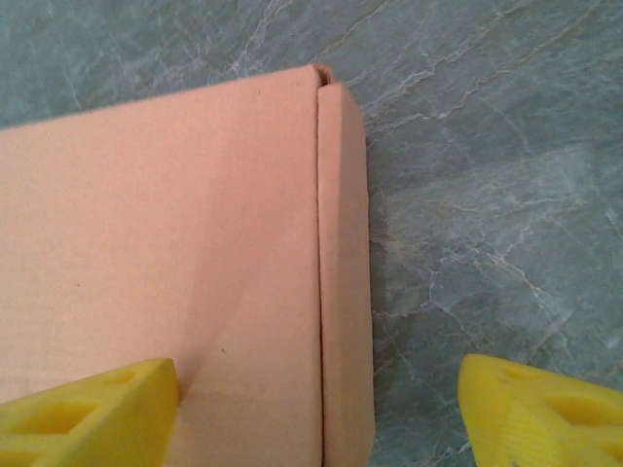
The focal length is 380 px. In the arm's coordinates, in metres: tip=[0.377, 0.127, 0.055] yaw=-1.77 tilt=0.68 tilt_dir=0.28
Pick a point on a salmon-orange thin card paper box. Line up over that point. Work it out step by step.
Salmon-orange thin card paper box: at (187, 228)
Where the gripper would land: (316, 373)
Offset right in the picture: about -0.034 m
Offset up in the picture: about 0.036 m
Picture right, in the arm's axes = (cos(yaw), sin(yaw)) = (cos(-1.77), sin(-1.77)) = (-0.198, -0.980)
Picture up, in the arm's axes = (-sin(yaw), cos(yaw)) = (0.980, -0.198)
Move = offset right * picture right + offset up * picture up = -0.034 * (-0.198, -0.980) + 0.036 * (0.980, -0.198) = (0.042, 0.026) m
Goal = tip + move = (0.377, 0.127) + (0.042, 0.026) = (0.419, 0.153) m
Length of the move = sqrt(0.042^2 + 0.026^2) = 0.049 m
Lined up to begin with (within 0.02 m)? 0.049 >= 0.02, so no
